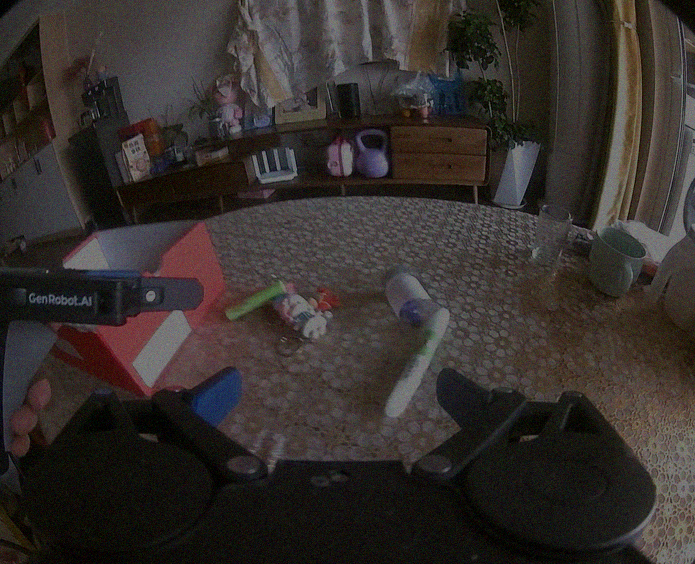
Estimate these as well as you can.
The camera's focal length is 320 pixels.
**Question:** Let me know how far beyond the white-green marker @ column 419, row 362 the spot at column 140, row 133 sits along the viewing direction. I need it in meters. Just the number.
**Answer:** 1.536

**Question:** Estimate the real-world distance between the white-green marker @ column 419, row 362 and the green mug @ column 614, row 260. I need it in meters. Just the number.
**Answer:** 0.304

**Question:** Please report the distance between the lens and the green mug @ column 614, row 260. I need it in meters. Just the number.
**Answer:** 0.307

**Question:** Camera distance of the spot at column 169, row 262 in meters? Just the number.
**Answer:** 0.334

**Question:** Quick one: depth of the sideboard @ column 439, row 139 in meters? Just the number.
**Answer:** 1.443

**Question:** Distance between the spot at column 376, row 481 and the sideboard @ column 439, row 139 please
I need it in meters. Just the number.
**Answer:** 1.690

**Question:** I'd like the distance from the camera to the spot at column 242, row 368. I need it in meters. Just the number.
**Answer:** 0.330

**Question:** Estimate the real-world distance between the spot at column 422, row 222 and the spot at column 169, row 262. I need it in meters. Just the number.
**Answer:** 0.409

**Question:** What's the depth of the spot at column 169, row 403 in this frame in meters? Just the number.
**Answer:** 0.078

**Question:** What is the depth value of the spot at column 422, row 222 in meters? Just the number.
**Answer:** 0.544

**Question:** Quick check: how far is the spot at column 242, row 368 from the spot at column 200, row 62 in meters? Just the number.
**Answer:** 2.254

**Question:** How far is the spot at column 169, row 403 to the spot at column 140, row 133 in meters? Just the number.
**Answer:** 2.568

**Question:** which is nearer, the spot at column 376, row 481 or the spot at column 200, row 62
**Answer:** spot at column 376, row 481

